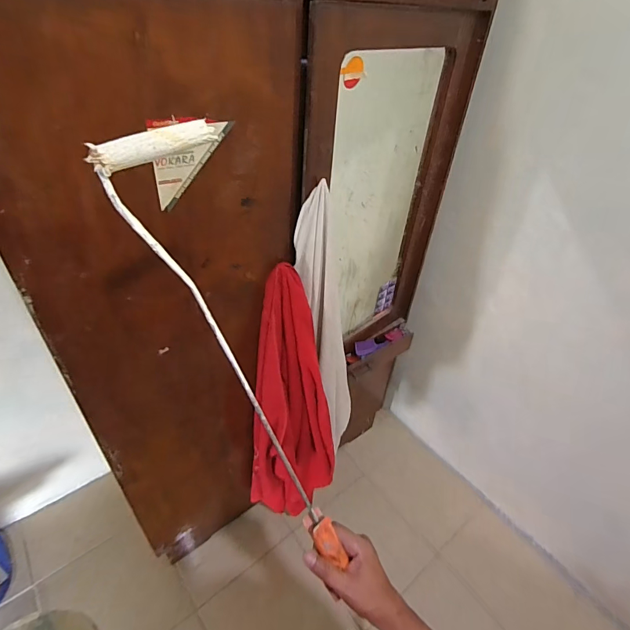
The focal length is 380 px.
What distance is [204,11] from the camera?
20.91 inches

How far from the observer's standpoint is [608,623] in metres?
1.391

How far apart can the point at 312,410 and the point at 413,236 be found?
2.007 feet

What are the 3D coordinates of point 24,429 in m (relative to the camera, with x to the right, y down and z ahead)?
(-1.056, 0.417, 1.398)

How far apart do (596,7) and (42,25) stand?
1038mm

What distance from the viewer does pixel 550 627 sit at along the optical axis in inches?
58.45

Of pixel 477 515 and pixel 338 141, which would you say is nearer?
pixel 338 141

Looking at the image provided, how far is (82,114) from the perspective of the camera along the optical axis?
0.524m

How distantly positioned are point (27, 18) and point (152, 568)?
164.4cm

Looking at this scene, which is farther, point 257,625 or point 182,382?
point 257,625

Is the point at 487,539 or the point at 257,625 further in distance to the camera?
the point at 487,539

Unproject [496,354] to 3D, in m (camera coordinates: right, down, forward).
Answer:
(0.654, 0.143, 1.382)

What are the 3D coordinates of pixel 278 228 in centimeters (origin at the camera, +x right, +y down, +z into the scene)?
(-7.6, -18.1, 80.1)

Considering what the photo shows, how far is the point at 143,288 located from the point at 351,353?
73.7cm

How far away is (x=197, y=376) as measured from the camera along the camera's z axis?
0.908 m

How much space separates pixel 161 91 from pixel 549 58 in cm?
89.2

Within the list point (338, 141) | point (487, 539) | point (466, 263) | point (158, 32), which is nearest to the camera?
point (158, 32)

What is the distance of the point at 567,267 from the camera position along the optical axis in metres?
1.066

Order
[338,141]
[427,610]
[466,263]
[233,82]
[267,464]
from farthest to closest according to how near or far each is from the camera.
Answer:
[427,610] > [466,263] > [267,464] > [338,141] > [233,82]

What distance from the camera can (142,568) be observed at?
4.682ft

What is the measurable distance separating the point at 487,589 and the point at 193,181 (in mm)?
1889

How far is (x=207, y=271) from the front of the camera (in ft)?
2.545

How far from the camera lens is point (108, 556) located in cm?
148.0
